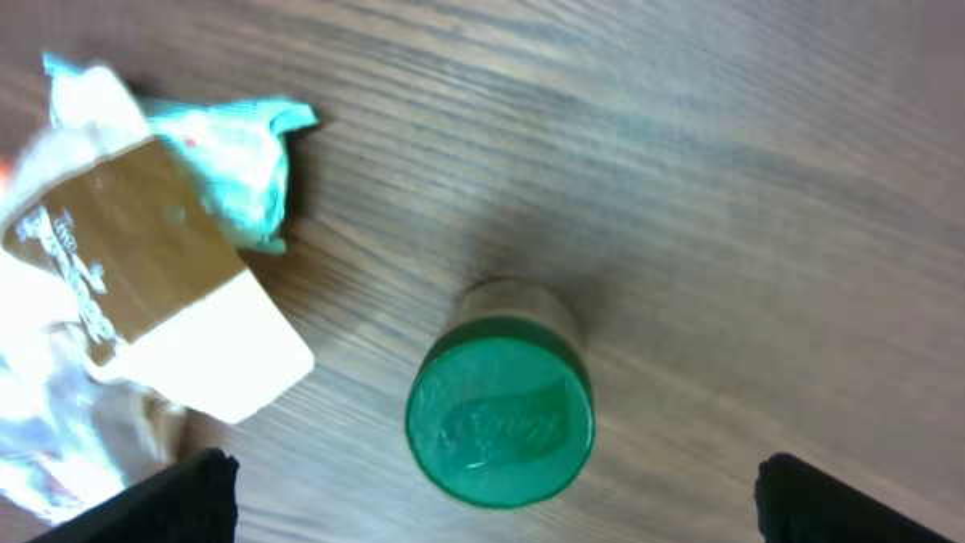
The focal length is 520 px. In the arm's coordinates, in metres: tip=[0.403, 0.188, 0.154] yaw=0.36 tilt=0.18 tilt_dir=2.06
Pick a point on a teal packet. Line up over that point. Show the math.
Teal packet: at (227, 137)
Going straight down, the gripper lands at: (516, 327)
Offset right in the image ≈ -0.118 m
Offset up in the image ≈ 0.062 m
Image right, in the arm's axes = (cos(yaw), sin(yaw)) = (cos(0.36), sin(0.36)) = (0.936, 0.352)
Image up, in the arm's axes = (-sin(yaw), cos(yaw)) = (-0.352, 0.936)
Move = offset right × image right + offset up × image up = -0.118 × (0.936, 0.352) + 0.062 × (-0.352, 0.936) = (-0.132, 0.016) m
New position = tip + move = (0.403, 0.188) + (-0.132, 0.016) = (0.271, 0.204) m
Length of the move = √((-0.132)² + 0.016²) = 0.133 m
Lined up before moving (within 0.02 m)? 0.133 ≥ 0.02, so no
